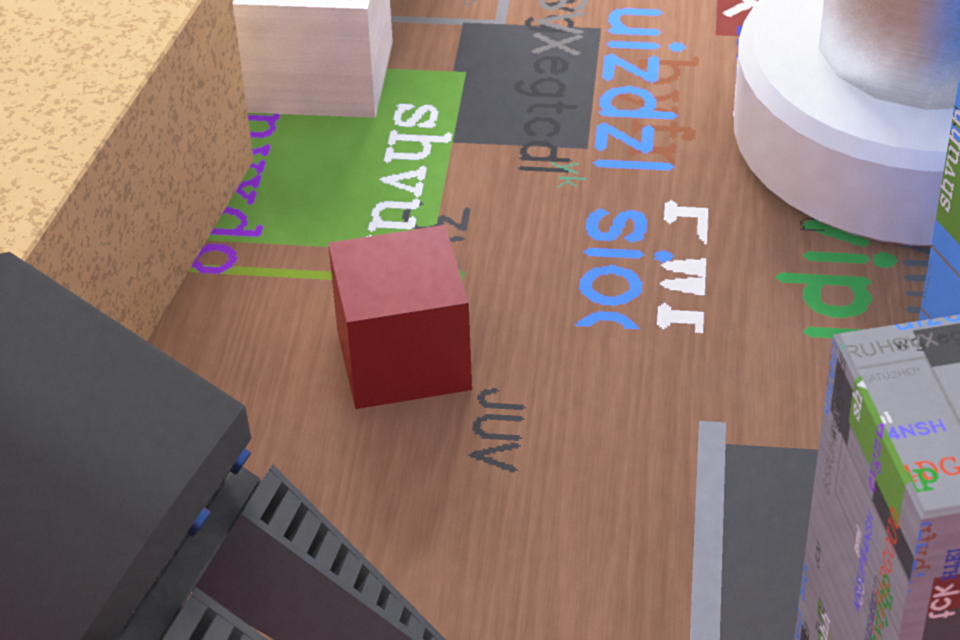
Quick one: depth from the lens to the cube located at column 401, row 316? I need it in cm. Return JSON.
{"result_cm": 52}

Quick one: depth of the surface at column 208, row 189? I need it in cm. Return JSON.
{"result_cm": 59}

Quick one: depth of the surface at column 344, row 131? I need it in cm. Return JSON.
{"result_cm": 63}

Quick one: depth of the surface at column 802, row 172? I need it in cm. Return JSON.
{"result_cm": 58}

